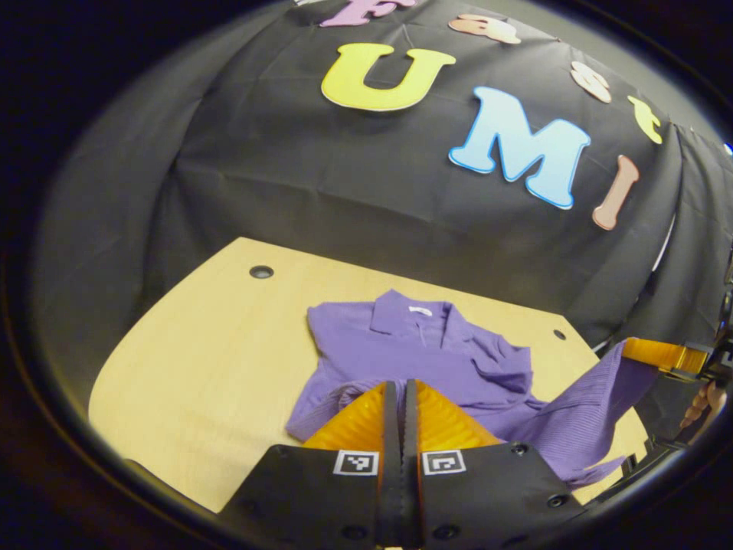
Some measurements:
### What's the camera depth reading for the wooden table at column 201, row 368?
About 30.1 cm.

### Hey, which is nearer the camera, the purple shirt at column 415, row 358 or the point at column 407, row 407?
The point at column 407, row 407.

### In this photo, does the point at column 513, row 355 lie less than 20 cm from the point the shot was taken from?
No.

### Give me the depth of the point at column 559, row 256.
About 61.0 cm.

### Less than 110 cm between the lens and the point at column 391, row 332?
Yes.

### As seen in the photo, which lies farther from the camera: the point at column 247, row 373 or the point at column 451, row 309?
The point at column 451, row 309.

